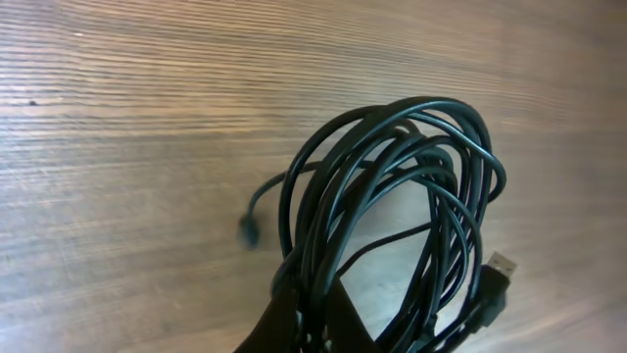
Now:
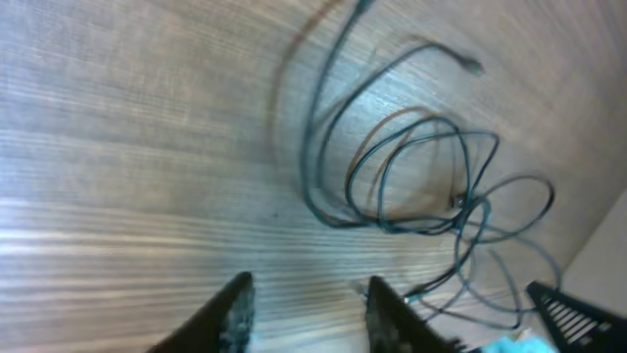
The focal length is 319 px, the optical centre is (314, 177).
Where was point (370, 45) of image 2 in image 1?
[190, 111]
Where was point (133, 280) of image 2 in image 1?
out of view
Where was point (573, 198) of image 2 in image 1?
out of view
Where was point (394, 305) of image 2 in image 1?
on the gripper
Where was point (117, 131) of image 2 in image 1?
out of view
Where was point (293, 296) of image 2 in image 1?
out of view
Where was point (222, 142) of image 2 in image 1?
[48, 275]
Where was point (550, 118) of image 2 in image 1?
[516, 86]
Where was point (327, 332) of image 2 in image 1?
out of view
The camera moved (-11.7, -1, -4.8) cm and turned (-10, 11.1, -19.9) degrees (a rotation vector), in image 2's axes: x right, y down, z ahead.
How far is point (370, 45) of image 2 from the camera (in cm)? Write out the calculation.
In image 1: (190, 111)
Lens distortion: small
Corrected for the turn = (190, 111) rotated by (10, -11.1, 19.9) degrees = (148, -17)
Shift in x = 148 - 370 = -222 px
Pixels from centre = 148 - 314 = -166 px
Depth = (focal length * move right - pixels from centre * move ahead) / shift = (319 * (-11.7) - (-166) * (-4.8)) / (-222) = (-3732.3 - 796.8) / (-222) = -4529.1 / (-222) = 20.4 cm
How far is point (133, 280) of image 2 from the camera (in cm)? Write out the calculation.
In image 1: out of view, so can't triangulate
Estimated depth ~ 19.1 cm
